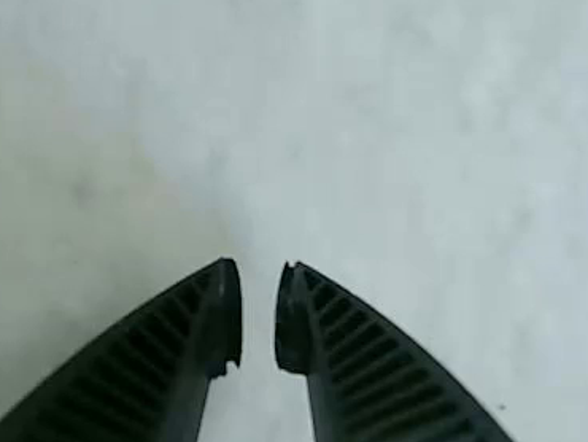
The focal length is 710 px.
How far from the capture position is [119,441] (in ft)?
0.294

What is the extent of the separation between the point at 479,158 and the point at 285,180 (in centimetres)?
4.8

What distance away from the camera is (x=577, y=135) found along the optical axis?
0.178 metres

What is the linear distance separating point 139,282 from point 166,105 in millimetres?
38

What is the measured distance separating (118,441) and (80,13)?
0.097 meters

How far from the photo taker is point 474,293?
0.172 meters

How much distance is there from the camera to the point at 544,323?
17.6 centimetres

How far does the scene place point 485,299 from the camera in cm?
17.3

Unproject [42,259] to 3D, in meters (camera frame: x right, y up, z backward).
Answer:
(-0.052, -0.008, -0.148)

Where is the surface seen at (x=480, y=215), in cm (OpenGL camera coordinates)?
(4.5, 0.1, -17.1)

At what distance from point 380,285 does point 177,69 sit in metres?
0.067

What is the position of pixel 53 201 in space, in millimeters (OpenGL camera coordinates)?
(-50, 4, -149)

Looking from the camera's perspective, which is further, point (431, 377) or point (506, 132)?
point (506, 132)

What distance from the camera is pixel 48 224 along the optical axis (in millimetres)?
148

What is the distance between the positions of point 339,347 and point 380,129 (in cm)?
7.0

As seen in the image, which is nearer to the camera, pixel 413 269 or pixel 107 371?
pixel 107 371

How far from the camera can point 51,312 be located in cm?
14.8

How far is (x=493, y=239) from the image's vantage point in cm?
17.2

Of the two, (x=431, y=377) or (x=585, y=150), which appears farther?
(x=585, y=150)

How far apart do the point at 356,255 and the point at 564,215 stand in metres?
0.055

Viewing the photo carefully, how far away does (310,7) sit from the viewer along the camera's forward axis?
162 millimetres
